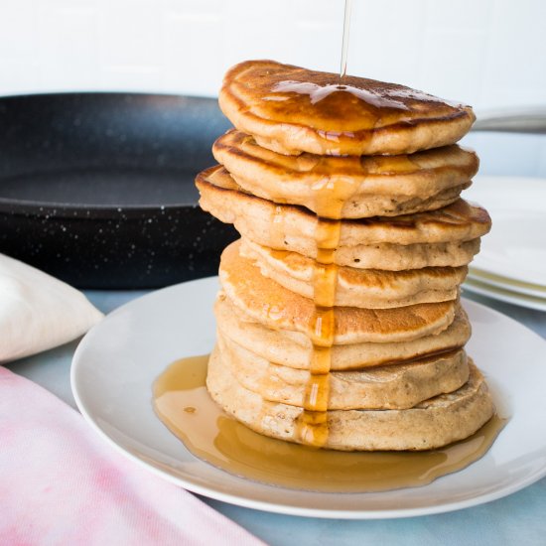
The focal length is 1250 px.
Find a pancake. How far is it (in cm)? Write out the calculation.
Position in the image: (356, 234)
Opposite edges: (202, 206), (477, 248)
Size in pixels = sqrt((477 - 202)^2 + (248 - 206)^2) = 278 px
Actual size: about 10.6 cm
Distance from the camera = focal length * actual size / size in pixels = 1250 * 10.6 / 278 = 47.7 cm
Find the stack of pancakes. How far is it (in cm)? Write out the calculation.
Position in the image: (342, 260)
Opposite edges: (319, 72), (369, 448)
Size in pixels = sqrt((369 - 319)^2 + (448 - 72)^2) = 379 px
Actual size: about 14.7 cm
Distance from the camera = focal length * actual size / size in pixels = 1250 * 14.7 / 379 = 48.5 cm
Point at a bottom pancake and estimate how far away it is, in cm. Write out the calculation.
Position in the image: (361, 422)
Opposite edges: (212, 398), (484, 422)
Size in pixels = sqrt((484 - 212)^2 + (422 - 398)^2) = 273 px
Actual size: about 10.8 cm
Distance from the camera = focal length * actual size / size in pixels = 1250 * 10.8 / 273 = 49.5 cm
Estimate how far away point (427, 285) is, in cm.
48.7
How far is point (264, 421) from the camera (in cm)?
49.9
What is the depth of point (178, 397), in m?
0.520
